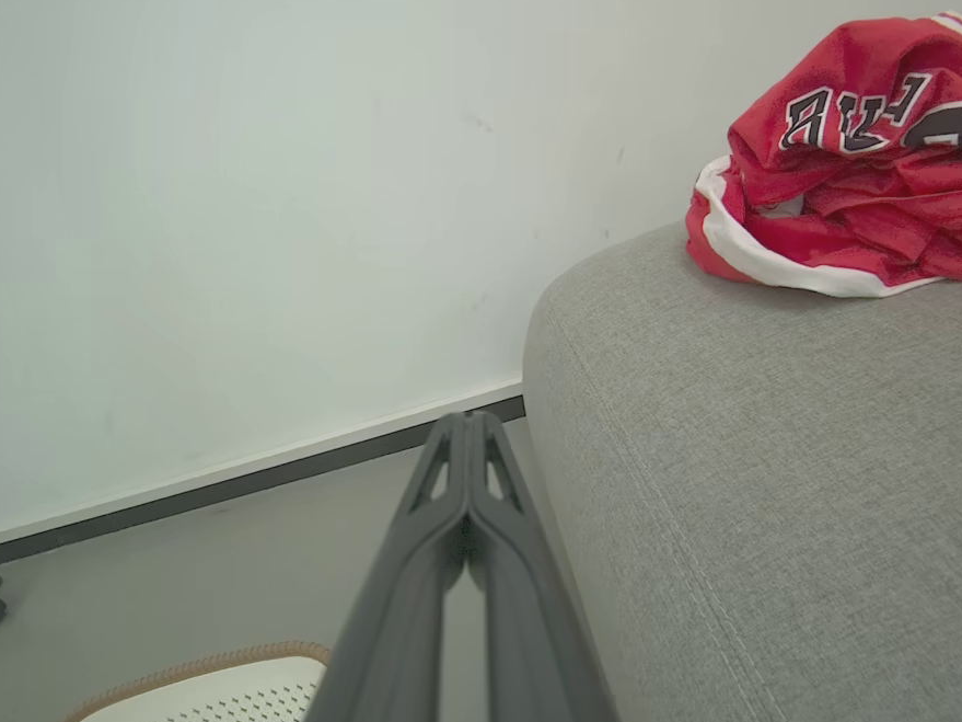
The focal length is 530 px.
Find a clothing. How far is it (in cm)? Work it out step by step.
Pixel: (916, 164)
Opposite edges: (890, 18), (938, 278)
Size in pixels = √((938 − 890)² + (278 − 18)²) = 264 px
Actual size ≈ 13.5 cm
Depth = focal length × actual size / size in pixels = 530 × 13.5 / 264 = 27.1 cm
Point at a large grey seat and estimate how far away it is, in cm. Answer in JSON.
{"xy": [862, 477], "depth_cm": 21.1}
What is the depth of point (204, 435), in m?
0.823
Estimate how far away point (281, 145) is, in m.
0.612
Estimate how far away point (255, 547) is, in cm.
79.3
